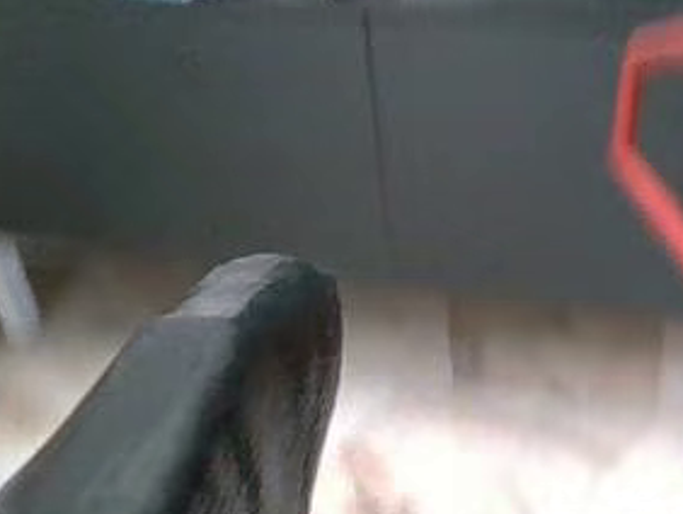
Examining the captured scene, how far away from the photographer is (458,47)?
3.162 feet

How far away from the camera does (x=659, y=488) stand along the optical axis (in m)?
1.157

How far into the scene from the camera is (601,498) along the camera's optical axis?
3.795 feet

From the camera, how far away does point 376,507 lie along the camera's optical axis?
118.8 cm

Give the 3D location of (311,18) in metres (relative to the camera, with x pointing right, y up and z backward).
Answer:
(-0.026, 0.233, -1.011)

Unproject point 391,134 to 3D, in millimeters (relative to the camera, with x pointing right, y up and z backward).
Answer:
(54, 127, -1046)

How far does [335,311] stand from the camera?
4.03 inches

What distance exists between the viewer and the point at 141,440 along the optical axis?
0.215 feet

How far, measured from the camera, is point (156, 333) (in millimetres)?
78

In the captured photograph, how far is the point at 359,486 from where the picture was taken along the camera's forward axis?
1.227 metres

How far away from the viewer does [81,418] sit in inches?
2.72
